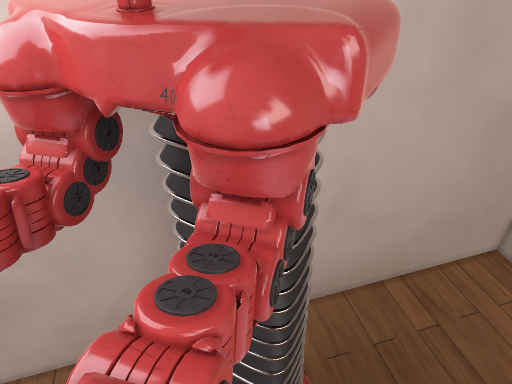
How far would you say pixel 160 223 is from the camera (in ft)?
4.29

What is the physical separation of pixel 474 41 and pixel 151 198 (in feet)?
4.13

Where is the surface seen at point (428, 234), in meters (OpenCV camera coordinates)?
(0.897, 0.221, 1.835)

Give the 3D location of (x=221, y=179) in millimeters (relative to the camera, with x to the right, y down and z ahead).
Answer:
(-34, -12, 352)

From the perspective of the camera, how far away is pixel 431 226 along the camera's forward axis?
5.911ft

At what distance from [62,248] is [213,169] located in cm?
113.0

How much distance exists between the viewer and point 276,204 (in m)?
0.38

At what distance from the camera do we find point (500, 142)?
5.187 ft

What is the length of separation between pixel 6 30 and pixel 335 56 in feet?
1.35

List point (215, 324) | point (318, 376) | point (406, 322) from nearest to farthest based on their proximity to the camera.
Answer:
point (215, 324) → point (318, 376) → point (406, 322)

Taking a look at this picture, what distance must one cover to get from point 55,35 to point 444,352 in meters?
1.88

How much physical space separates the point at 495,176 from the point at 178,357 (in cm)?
191.9

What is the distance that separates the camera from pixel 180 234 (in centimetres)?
83.8

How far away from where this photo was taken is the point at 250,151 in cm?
32.3

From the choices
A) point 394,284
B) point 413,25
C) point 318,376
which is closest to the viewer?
point 413,25

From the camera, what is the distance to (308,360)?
1613mm

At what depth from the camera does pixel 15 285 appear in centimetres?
128.4

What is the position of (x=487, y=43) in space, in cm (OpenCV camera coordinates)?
(82.4, -52.9, 125.7)

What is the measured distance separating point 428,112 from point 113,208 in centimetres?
122.1

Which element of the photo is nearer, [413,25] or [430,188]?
[413,25]

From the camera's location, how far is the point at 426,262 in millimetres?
1987

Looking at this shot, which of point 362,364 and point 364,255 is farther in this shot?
point 364,255

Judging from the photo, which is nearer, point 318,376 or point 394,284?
point 318,376
